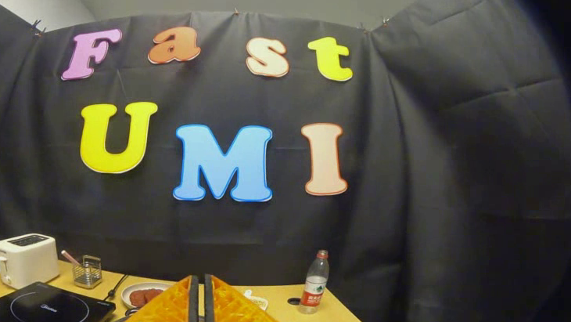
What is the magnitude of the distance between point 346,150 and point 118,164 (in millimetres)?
913

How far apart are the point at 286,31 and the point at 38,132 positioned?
1303mm

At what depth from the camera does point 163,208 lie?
2.682ft

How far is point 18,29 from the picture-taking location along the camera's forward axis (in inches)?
33.27

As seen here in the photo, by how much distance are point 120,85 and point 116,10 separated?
1921 mm

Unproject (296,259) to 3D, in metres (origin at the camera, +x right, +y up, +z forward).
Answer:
(0.064, -0.421, 0.903)

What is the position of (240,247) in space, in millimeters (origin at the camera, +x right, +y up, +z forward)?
(-151, -362, 863)

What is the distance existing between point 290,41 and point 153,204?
104.3 centimetres

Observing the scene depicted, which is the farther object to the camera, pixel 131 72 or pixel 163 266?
pixel 131 72

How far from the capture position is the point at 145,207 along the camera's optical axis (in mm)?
799

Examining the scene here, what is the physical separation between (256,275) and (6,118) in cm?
138.9

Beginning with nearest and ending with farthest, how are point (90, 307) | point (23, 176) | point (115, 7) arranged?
point (90, 307)
point (23, 176)
point (115, 7)

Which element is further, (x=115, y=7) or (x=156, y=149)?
(x=115, y=7)

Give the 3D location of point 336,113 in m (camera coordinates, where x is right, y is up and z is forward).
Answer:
(0.229, 0.228, 1.058)

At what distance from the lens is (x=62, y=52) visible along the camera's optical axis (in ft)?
2.475

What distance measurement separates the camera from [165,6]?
192.6 cm

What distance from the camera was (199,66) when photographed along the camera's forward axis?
971mm

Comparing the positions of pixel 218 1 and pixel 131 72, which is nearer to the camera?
pixel 131 72

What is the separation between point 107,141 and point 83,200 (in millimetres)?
291

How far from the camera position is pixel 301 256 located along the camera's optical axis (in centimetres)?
90.9

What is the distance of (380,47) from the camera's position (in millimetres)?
1192

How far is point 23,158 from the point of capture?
0.612m

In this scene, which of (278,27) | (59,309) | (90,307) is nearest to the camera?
(59,309)
